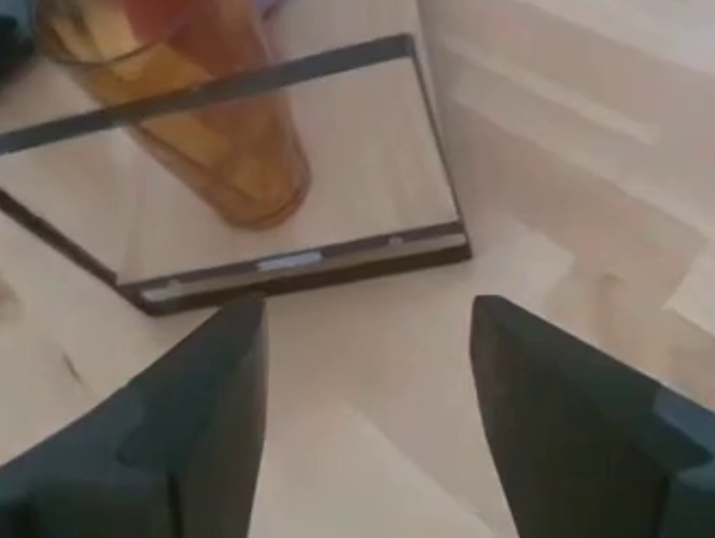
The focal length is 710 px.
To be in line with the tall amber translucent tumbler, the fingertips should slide 5.2 centimeters to the left.
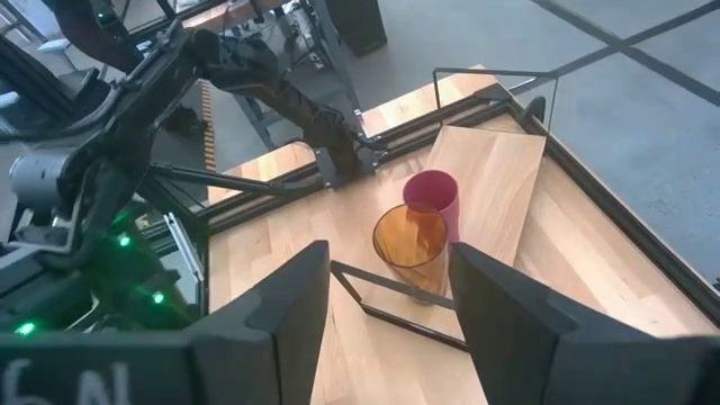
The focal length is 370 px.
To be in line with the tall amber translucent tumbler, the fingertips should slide 6.0 centimeters to the right.
